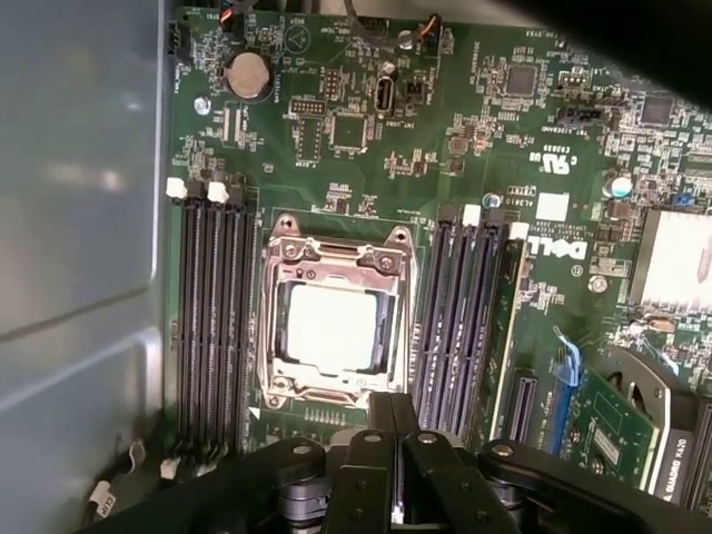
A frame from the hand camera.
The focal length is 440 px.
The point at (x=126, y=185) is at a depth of 19.2 cm.
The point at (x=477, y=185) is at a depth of 20.1 cm.
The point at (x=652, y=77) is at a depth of 18.4 cm.
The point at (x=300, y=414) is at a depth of 23.1 cm.
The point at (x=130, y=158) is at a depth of 19.3 cm.
